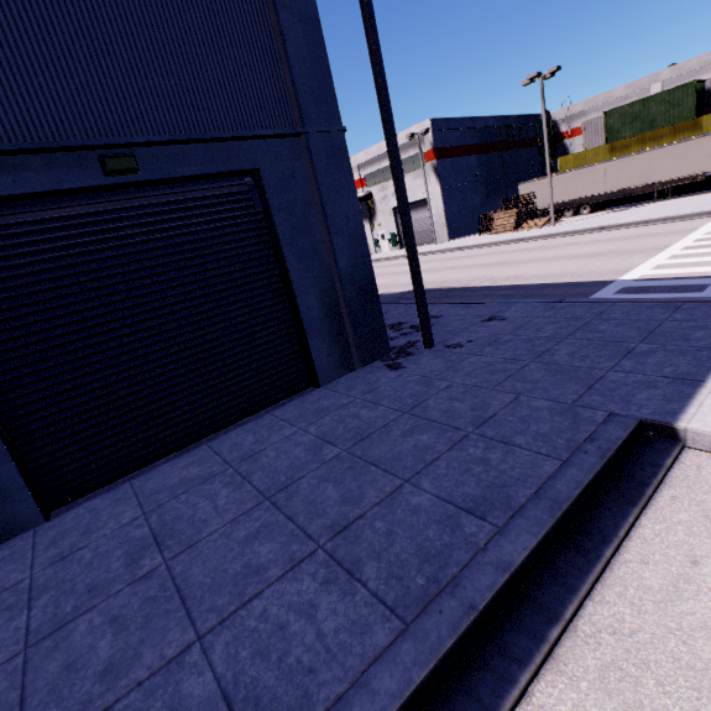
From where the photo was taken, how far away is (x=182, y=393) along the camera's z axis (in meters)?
7.14

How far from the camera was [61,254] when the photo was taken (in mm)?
5868

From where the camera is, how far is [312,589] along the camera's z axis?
11.7 feet

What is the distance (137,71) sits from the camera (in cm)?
593

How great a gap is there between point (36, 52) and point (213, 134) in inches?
91.8

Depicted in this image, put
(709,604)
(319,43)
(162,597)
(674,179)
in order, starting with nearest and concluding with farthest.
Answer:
(709,604) < (162,597) < (319,43) < (674,179)

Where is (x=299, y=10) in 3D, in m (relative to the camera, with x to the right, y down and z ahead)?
(-1.02, -6.35, 7.17)

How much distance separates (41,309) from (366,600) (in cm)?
599

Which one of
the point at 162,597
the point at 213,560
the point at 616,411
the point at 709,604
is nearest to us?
the point at 709,604

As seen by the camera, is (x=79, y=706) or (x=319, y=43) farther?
(x=319, y=43)

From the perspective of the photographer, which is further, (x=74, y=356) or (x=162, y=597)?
(x=74, y=356)

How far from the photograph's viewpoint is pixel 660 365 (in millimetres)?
5934

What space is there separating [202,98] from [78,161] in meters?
2.26

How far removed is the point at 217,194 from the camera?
7151mm

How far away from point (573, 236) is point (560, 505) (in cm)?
2375

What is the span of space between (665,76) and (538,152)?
487 inches

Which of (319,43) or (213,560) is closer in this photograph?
(213,560)

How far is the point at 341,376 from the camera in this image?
886cm

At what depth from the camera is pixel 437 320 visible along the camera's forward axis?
37.0 ft

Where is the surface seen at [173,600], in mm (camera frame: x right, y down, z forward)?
(-1734, 2331, 3795)

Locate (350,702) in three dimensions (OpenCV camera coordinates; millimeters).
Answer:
(-33, 2264, 2616)

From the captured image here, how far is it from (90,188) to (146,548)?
16.7 feet

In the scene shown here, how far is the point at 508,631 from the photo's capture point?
3.03m
